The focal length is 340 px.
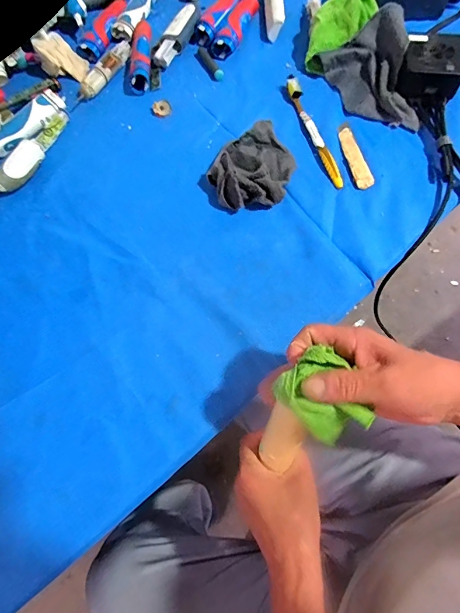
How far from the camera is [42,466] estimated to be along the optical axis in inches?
13.50

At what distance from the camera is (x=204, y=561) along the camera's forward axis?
0.434 m

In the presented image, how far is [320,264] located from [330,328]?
0.135 metres

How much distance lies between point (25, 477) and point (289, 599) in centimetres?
26.6

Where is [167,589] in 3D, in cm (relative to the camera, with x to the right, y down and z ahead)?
(-7.4, 33.5, 40.7)

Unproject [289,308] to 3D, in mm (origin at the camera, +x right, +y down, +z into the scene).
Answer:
(66, 2, 383)

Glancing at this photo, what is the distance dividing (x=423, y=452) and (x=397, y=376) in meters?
0.218

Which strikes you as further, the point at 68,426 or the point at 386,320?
the point at 386,320

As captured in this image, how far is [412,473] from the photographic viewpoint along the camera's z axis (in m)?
0.384

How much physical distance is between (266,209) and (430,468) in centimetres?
35.3

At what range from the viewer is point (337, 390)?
0.825 ft

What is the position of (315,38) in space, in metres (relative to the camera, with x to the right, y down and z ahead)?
(0.120, -0.375, 0.481)

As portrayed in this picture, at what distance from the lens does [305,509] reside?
305 mm

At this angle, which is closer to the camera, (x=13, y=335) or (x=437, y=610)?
(x=437, y=610)

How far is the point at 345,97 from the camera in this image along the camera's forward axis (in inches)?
18.82

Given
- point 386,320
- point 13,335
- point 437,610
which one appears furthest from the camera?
point 386,320

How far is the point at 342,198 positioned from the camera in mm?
427

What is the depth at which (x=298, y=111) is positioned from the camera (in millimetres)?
478

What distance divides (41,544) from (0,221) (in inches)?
14.70

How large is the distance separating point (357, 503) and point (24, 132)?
0.641m

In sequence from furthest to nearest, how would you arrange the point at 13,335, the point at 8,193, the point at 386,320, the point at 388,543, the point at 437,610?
1. the point at 386,320
2. the point at 8,193
3. the point at 13,335
4. the point at 388,543
5. the point at 437,610

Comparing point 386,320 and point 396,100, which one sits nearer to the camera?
point 396,100

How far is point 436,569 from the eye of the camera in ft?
0.954
